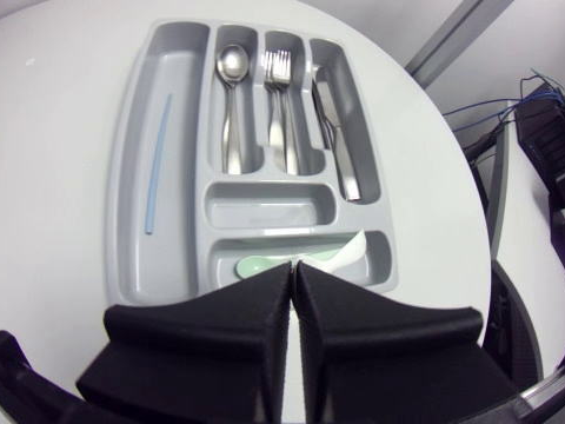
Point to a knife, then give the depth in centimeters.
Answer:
(332, 118), 34.9 centimeters

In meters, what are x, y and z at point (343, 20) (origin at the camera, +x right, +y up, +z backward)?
(0.156, 0.510, -0.569)

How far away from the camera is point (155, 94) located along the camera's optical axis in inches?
11.44

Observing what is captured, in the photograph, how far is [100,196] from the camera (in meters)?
0.239

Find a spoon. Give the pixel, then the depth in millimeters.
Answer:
(233, 64), 315 millimeters

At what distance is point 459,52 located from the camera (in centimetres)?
37.5

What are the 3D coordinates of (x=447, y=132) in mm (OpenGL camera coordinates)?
(326, 155, -440)

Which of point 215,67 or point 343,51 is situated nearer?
point 215,67

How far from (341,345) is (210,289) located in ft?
0.641

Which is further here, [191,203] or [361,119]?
[361,119]

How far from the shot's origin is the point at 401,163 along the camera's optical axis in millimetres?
370

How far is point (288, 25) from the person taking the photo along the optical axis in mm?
411

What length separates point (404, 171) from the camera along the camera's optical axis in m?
0.366

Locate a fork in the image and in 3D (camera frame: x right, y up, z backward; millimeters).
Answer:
[277, 87], at (-9, 171, -341)

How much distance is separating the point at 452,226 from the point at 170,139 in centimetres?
41.8

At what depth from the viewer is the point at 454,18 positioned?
33.4cm

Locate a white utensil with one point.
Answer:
[343, 250]

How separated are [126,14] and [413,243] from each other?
611 millimetres

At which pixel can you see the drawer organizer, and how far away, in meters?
(125,236), 0.220 meters

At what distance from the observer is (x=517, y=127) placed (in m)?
0.593

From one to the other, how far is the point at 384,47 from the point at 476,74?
412 mm

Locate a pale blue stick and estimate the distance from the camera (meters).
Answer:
(155, 165), 0.265 meters

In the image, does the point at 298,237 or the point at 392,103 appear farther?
the point at 392,103
